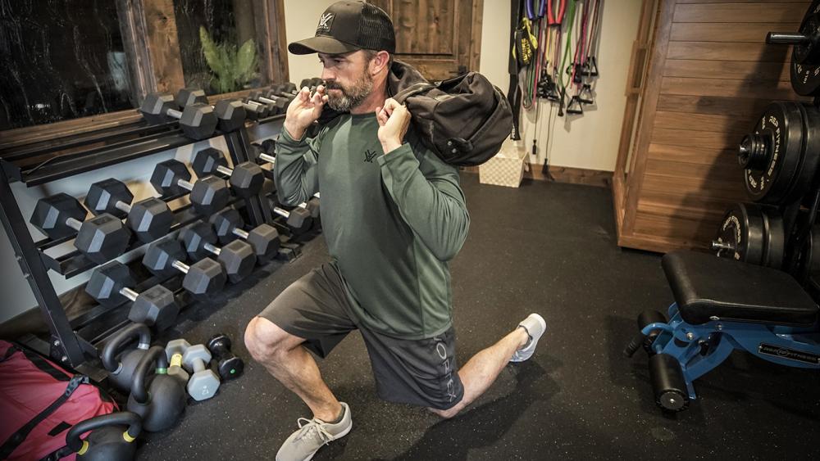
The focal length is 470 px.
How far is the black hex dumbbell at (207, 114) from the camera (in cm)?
243.9
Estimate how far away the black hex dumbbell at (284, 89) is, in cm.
313.3
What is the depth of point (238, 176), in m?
2.48
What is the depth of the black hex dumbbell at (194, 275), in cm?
214.5
